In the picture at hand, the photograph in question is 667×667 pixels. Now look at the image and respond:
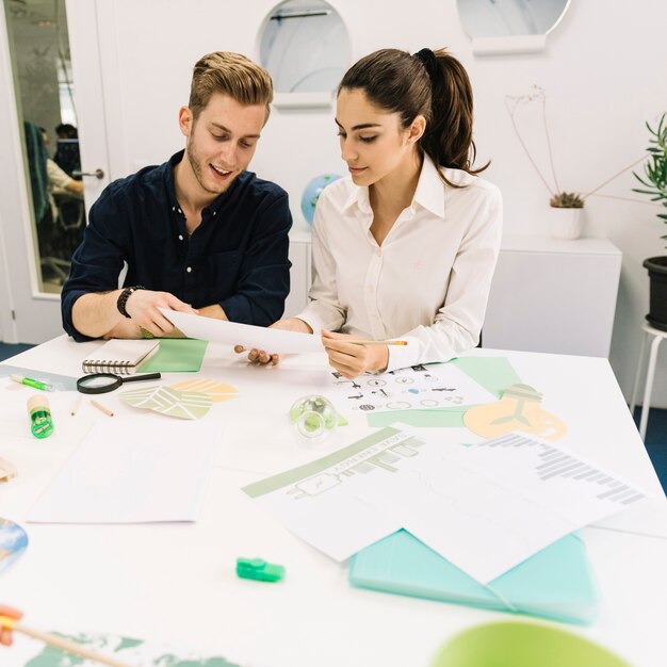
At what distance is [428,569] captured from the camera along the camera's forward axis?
667mm

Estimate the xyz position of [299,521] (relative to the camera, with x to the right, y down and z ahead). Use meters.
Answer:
(-0.04, 0.24, 0.76)

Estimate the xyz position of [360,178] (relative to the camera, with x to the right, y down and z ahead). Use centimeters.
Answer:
(7, -38, 147)

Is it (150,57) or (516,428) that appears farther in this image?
(150,57)

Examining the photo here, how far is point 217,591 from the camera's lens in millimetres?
647

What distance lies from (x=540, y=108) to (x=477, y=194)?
1.32 metres

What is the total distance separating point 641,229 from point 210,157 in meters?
1.95

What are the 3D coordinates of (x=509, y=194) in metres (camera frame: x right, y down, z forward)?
(0.79, -0.62, 2.68)

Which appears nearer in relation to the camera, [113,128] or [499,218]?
[499,218]

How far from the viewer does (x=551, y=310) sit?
237 cm

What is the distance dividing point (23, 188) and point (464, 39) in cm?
241

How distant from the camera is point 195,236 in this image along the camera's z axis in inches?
64.5

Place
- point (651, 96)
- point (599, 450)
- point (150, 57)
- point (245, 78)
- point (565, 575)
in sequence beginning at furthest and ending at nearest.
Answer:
point (150, 57) > point (651, 96) > point (245, 78) > point (599, 450) > point (565, 575)

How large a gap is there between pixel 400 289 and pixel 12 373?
919mm

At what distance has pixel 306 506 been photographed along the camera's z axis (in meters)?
0.79

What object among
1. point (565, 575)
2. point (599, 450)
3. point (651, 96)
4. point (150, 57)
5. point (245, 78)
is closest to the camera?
point (565, 575)

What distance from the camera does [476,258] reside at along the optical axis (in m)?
1.49

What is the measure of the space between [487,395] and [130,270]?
42.1 inches

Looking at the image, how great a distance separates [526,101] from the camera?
2.55 m

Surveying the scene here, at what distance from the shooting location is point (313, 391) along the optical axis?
3.89ft

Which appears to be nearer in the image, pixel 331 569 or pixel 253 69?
pixel 331 569

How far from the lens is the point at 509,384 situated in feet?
4.01

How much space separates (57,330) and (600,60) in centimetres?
306
